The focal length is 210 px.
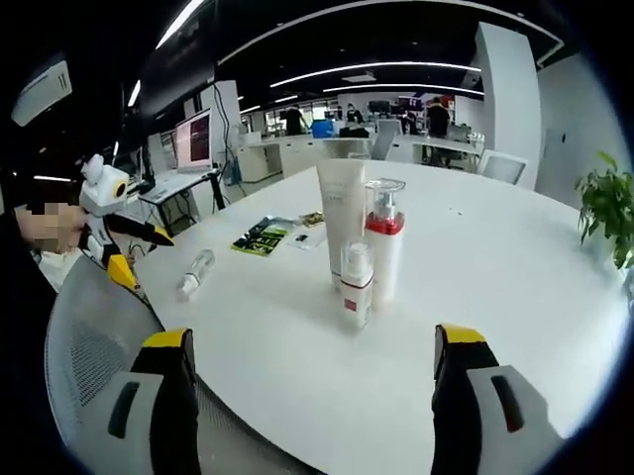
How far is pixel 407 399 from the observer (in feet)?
0.500

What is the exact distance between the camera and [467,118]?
389.0 centimetres

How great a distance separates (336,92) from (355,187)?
609.7 centimetres

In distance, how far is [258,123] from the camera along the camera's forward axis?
4893mm

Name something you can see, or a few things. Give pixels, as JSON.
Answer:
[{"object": "mesh chair", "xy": [89, 346]}]

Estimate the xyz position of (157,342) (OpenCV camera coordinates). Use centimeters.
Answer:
(-7.6, 5.1, 7.0)

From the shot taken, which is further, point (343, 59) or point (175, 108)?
point (343, 59)

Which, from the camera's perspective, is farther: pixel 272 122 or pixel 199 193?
pixel 272 122

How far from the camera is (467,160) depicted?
2476 mm

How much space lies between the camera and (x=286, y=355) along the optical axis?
0.223m

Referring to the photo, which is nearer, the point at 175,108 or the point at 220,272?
the point at 220,272

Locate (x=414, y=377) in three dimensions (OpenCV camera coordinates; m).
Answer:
(0.110, 0.153, 0.173)

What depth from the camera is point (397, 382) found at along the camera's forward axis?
17.3 centimetres

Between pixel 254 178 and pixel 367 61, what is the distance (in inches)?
145.90

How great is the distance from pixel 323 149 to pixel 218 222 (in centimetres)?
229.2

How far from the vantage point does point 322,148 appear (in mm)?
2557

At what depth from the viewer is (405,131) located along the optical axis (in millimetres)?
2822

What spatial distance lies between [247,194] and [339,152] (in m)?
1.566
